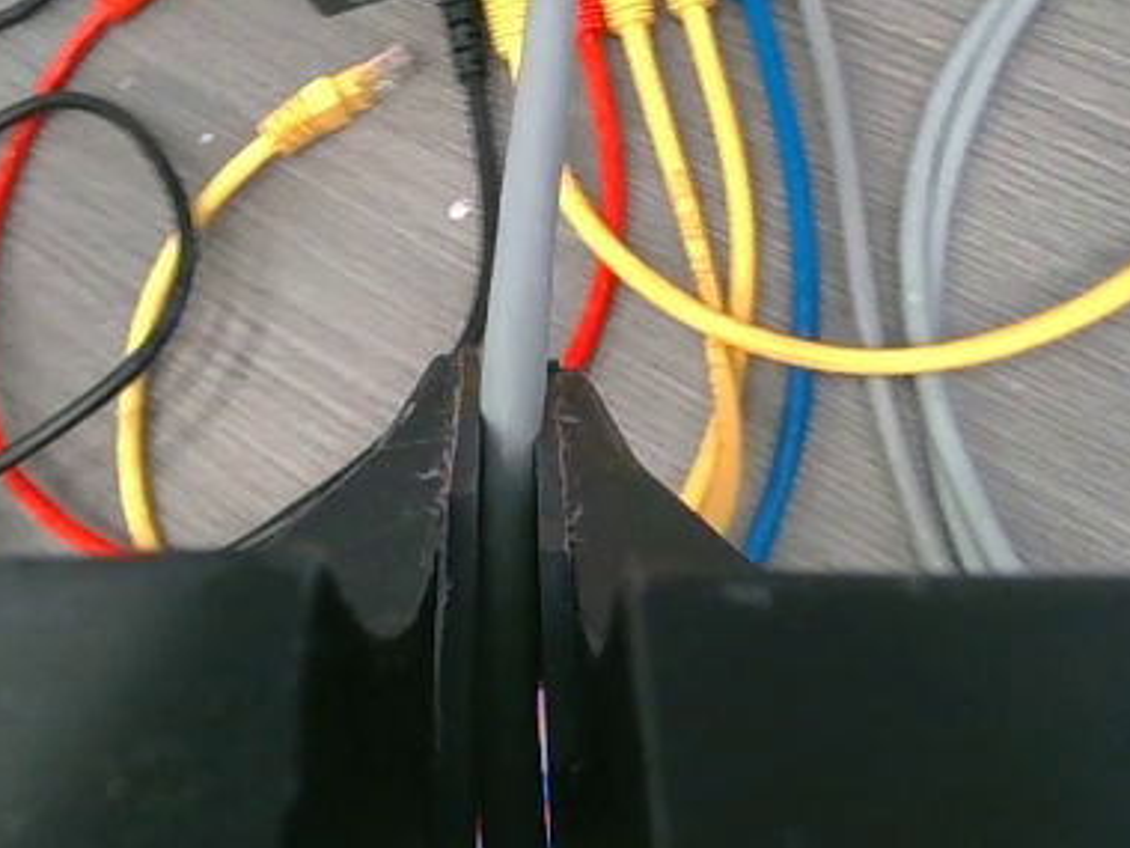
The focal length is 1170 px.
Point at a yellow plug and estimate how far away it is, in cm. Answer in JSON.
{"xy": [340, 96], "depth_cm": 30.8}
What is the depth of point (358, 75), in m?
0.309
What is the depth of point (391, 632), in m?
0.063
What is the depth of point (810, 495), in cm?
26.3
